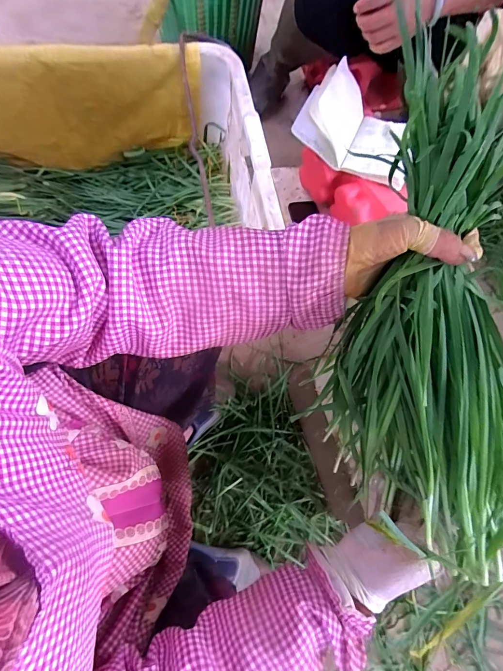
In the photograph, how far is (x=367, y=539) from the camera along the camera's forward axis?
12.01 inches

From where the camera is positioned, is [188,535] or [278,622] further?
[188,535]

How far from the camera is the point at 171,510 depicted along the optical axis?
45.3cm

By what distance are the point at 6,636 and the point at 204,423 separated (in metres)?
0.56

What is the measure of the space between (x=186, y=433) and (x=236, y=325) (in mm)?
397

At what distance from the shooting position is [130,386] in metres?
0.40

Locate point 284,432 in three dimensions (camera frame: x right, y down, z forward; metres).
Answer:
(0.070, 0.222, 0.725)

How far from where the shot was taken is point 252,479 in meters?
0.68

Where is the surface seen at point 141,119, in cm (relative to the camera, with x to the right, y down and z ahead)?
(-22.2, -42.0, 72.8)

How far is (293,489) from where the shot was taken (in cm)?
68.8

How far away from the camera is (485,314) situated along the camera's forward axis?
288mm

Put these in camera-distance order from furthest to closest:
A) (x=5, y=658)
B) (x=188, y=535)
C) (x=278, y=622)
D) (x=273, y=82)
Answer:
(x=273, y=82) > (x=188, y=535) > (x=278, y=622) > (x=5, y=658)

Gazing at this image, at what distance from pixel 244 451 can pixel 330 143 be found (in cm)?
70.2

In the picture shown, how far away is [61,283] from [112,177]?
59.9 centimetres

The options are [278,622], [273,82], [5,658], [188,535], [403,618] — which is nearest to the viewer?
[5,658]

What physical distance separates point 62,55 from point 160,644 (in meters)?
0.85

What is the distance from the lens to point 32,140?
2.307ft

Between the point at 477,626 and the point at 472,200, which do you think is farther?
the point at 477,626

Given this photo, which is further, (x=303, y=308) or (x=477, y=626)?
(x=477, y=626)

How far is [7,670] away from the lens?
0.12m

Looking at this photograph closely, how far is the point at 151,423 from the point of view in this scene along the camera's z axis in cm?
41.6

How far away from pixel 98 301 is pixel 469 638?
911 mm

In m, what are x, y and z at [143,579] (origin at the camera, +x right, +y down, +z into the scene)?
(-0.123, 0.280, 0.350)
